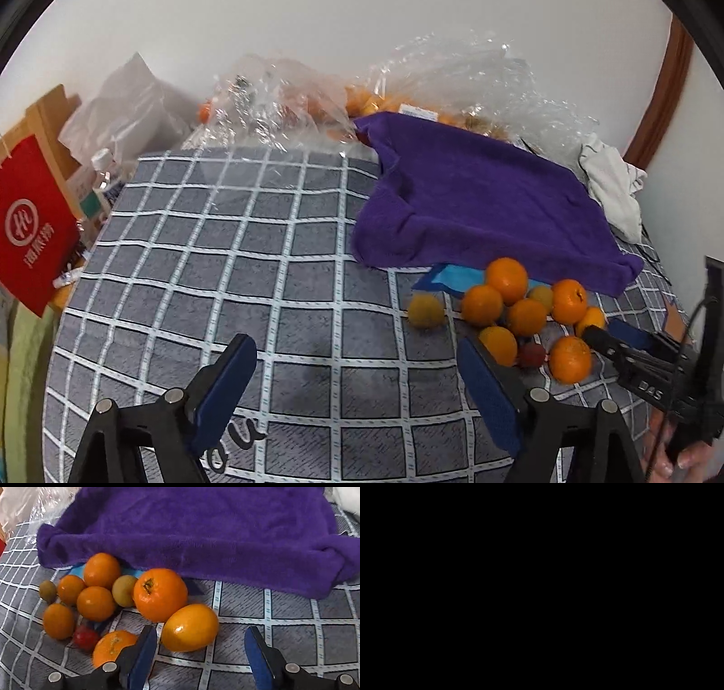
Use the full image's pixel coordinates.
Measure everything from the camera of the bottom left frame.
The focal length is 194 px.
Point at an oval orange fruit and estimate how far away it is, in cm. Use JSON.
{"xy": [189, 632], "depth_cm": 12.2}
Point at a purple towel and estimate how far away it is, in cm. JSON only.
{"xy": [196, 517], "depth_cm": 22.5}
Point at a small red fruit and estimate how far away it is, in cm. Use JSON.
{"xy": [86, 638], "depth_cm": 13.4}
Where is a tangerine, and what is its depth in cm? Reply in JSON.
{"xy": [112, 646], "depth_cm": 11.5}
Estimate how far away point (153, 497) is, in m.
0.27
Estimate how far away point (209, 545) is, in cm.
15.1
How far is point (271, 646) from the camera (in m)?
0.13
